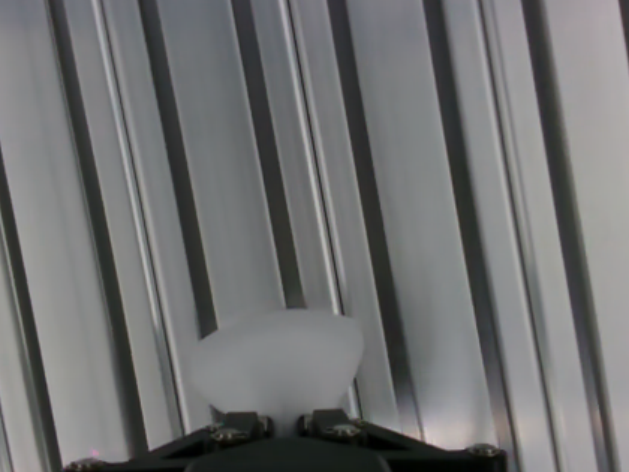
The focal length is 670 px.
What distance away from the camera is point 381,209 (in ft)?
0.96

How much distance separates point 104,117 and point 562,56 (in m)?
0.20

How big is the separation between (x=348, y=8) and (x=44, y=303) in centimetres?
18.5

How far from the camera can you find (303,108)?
29.3 cm

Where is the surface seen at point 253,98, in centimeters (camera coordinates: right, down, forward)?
(-2.6, -6.0, 29.3)

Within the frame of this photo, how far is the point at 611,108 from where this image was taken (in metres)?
0.29

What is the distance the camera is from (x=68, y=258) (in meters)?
0.30

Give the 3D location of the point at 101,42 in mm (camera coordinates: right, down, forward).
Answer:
(-93, -84, 294)

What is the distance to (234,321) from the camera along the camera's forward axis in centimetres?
29.5

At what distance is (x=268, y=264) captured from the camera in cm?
29.5

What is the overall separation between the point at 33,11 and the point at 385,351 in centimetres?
21.3

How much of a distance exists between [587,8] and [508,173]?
75 millimetres

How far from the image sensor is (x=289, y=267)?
0.29m

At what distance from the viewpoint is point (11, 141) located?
296mm

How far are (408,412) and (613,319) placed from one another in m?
0.10

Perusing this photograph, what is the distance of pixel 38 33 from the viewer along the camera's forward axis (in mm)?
294

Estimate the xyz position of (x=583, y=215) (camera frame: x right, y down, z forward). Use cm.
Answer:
(11.4, -0.9, 29.2)

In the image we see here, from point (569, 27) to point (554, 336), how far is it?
0.13 m
